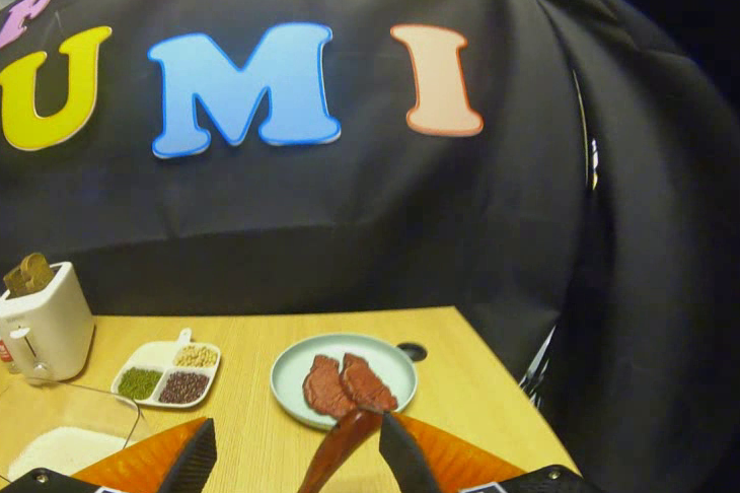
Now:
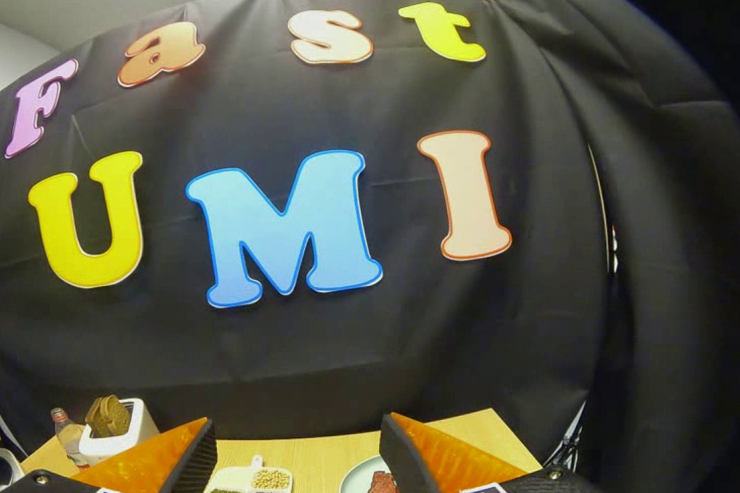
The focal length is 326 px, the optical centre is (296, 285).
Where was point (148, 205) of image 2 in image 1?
[109, 71]
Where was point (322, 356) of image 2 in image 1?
[266, 217]
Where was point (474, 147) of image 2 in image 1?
[450, 42]
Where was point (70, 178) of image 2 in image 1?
[40, 55]
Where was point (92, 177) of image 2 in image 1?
[61, 50]
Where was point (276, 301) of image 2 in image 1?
[224, 152]
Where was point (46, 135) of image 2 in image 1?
[27, 32]
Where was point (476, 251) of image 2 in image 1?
[444, 127]
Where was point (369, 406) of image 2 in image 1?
[315, 278]
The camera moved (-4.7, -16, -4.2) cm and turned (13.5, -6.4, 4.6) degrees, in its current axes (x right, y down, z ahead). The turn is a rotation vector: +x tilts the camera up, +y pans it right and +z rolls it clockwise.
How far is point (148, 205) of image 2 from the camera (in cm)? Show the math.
In image 1: (109, 71)
Lens distortion: too large to triangulate
Depth ≈ 62.0 cm
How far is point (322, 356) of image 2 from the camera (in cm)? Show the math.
In image 1: (266, 217)
Lens distortion: too large to triangulate
Depth ≈ 64.6 cm
